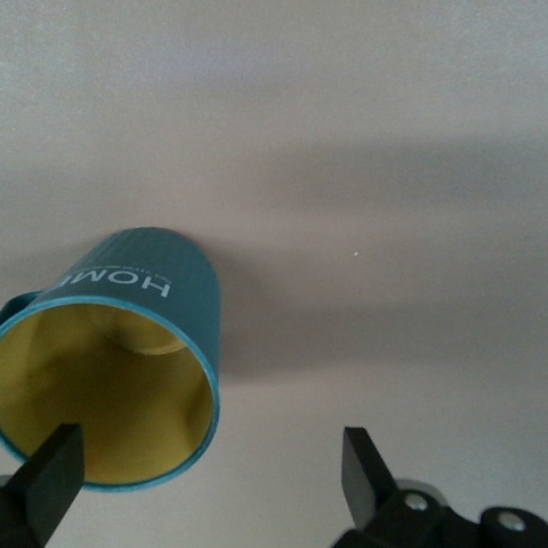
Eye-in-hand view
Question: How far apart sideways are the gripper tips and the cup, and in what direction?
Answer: Left: 6.5cm.

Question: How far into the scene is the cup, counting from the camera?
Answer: Approximately 24.9cm.

